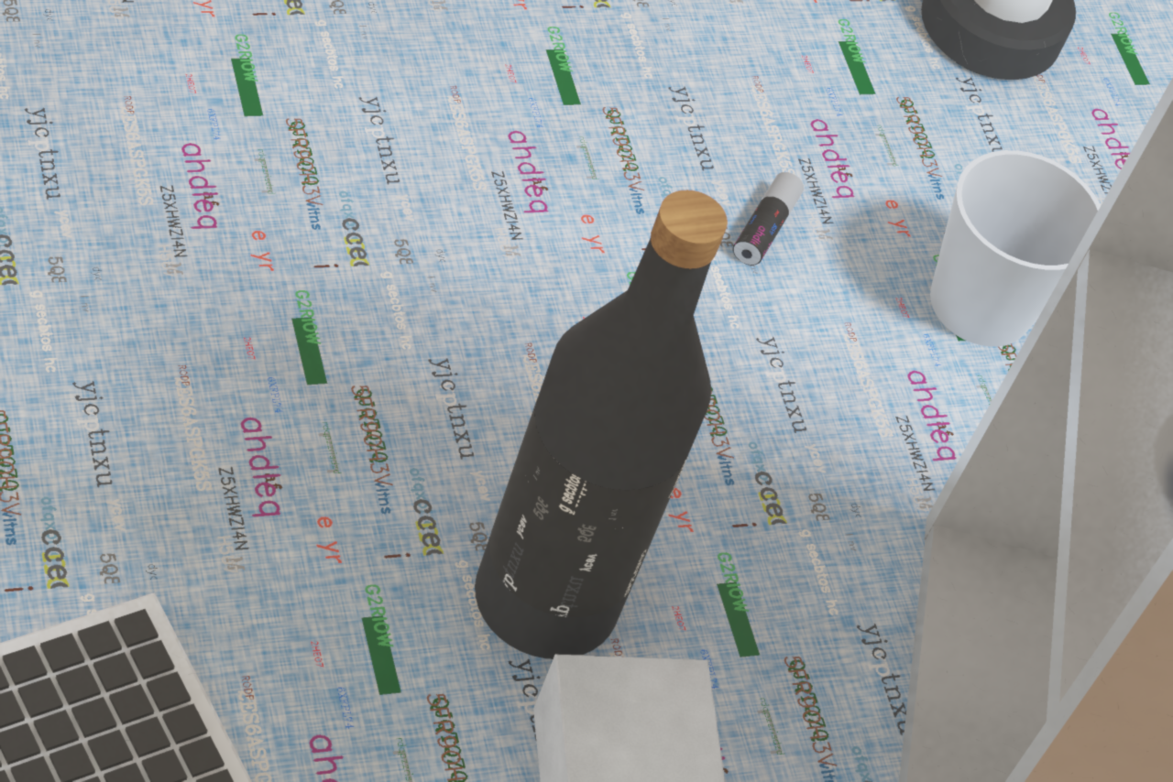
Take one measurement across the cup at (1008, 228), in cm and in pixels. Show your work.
True size ≈ 11.1 cm
Edges: (952, 330), (1048, 158)
Size in pixels = √((1048 - 952)² + (330 - 158)²) = 197 px
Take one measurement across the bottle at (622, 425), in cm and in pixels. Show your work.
True size ≈ 7.4 cm
Edges: (538, 395), (689, 450)
Size in pixels = √((689 - 538)² + (450 - 395)²) = 161 px
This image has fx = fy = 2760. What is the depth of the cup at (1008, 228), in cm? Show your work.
Distance from the camera = focal length · true size / size in pixels = 2760 · 11.1 / 197 = 155.5 cm
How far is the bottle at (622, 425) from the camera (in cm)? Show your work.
Distance from the camera = focal length · true size / size in pixels = 2760 · 7.4 / 161 = 126.9 cm
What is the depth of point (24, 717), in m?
1.29
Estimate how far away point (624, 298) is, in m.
1.23
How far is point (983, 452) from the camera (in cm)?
142.8
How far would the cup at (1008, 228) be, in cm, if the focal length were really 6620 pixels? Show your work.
Distance from the camera = focal length · true size / size in pixels = 6620 · 11.1 / 197 = 373.0 cm
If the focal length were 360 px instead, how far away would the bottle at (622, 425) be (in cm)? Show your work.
Distance from the camera = focal length · true size / size in pixels = 360 · 7.4 / 161 = 16.5 cm
